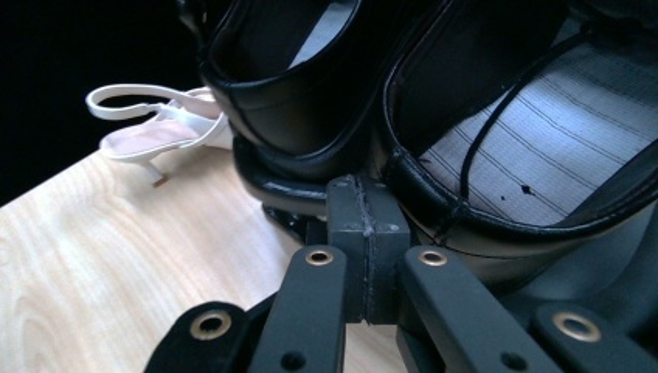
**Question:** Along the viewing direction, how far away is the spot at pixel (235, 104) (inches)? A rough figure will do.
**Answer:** The depth is 6 in.

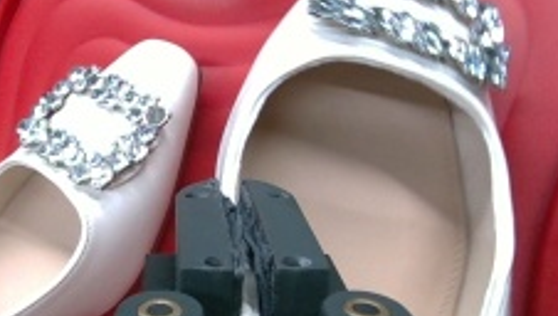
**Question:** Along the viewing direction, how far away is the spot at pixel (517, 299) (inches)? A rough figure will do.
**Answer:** The depth is 6 in.

